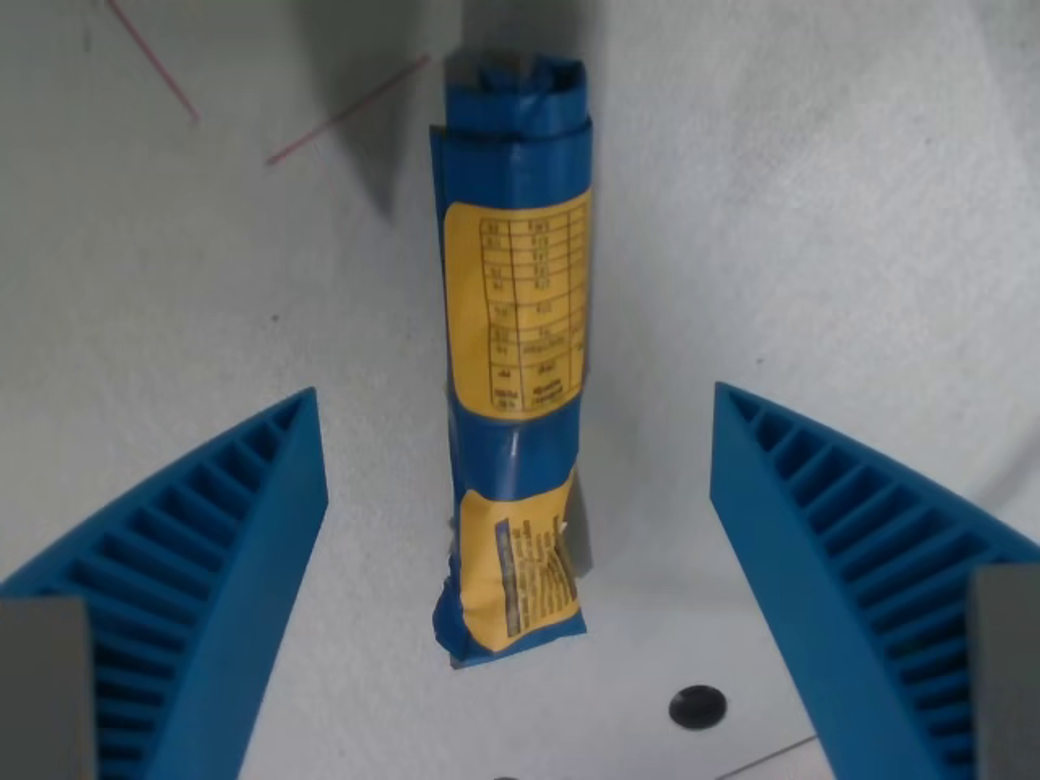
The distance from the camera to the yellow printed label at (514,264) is 8.1 inches.
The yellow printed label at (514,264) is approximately 1.2 inches in width.
